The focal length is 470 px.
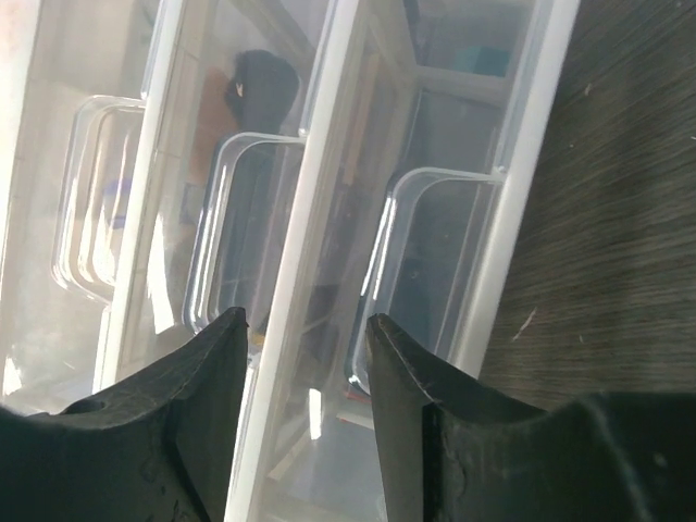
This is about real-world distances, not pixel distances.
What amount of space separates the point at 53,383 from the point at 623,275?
261mm

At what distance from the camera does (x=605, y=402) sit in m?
0.035

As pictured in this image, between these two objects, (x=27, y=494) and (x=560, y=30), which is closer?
(x=27, y=494)

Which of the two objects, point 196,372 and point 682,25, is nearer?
point 196,372

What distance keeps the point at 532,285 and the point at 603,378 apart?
68mm

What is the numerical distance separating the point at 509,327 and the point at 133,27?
0.245m

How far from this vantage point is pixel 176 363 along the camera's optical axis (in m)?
0.096

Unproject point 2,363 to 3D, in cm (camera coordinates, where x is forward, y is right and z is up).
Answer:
(20.5, -16.0, -4.8)

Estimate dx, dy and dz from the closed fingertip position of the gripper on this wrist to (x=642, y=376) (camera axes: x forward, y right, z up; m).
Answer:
(0.030, 0.121, -0.023)

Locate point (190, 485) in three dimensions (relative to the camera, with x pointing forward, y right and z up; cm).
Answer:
(7.9, -2.7, -3.9)

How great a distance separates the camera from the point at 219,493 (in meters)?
0.103

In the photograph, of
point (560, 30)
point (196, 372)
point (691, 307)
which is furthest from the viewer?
point (691, 307)

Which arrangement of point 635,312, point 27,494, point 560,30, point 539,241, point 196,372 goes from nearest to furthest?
point 27,494, point 196,372, point 560,30, point 635,312, point 539,241

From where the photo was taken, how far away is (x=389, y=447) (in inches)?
4.02

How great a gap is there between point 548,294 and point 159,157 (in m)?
0.191

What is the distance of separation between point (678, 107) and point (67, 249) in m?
0.260

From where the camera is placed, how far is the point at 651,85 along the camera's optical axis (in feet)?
0.673

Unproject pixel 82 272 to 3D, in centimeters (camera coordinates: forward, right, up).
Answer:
(20.9, -12.3, -0.5)

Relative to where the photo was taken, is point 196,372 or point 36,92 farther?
point 36,92

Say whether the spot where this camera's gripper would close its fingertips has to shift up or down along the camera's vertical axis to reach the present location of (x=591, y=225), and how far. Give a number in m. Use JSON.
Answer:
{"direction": "up", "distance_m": 0.036}

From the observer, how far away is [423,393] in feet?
0.270

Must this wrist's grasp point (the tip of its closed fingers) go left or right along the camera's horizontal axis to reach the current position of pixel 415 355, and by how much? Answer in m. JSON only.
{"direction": "right", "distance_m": 0.029}

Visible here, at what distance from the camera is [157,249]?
185mm

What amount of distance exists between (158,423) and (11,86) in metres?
0.189

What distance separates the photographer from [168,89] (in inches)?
6.81

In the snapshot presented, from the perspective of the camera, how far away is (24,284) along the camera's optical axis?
0.665ft

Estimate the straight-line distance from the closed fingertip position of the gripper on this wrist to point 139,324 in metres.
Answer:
0.078
